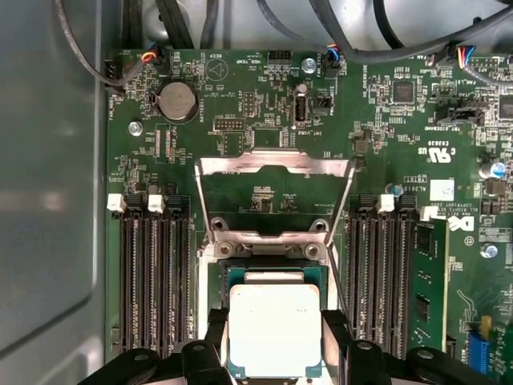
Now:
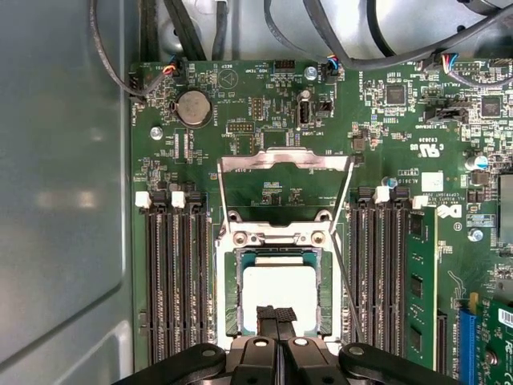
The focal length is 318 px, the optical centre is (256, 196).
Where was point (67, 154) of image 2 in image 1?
[19, 149]
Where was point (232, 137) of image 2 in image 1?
[220, 135]
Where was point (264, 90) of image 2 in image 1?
[257, 83]
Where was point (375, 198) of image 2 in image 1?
[378, 207]
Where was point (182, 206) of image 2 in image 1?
[160, 211]
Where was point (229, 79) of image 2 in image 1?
[218, 70]
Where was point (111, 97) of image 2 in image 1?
[85, 87]
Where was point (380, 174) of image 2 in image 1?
[384, 180]
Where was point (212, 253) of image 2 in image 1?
[194, 264]
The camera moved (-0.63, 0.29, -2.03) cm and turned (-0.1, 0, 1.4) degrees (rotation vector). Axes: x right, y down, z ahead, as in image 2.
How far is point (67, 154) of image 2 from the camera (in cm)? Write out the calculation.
Match in image 1: (19, 149)
Lens distortion: small
With the camera's turn undone = (19, 149) rotated by (0.1, 0, -1.4) degrees = (18, 154)
Parallax in x = 18 - 67 = -49 px
Pixels from centre = 18 - 256 = -238 px
Depth = (focal length × move right - pixels from centre × move ahead) / parallax = (318 × (-0.63) - (-238) × (-2.03)) / (-49) = (-200.34 - 483.14) / (-49) = -683.48 / (-49) = 13.9 cm
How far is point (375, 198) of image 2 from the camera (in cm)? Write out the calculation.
Match in image 1: (378, 207)
Lens distortion: small
With the camera's turn undone = (378, 207) rotated by (0.1, 0, -1.4) degrees = (378, 203)
Parallax in y = 203 - 198 = 5 px, too small to triangulate
Depth ≈ 17.8 cm
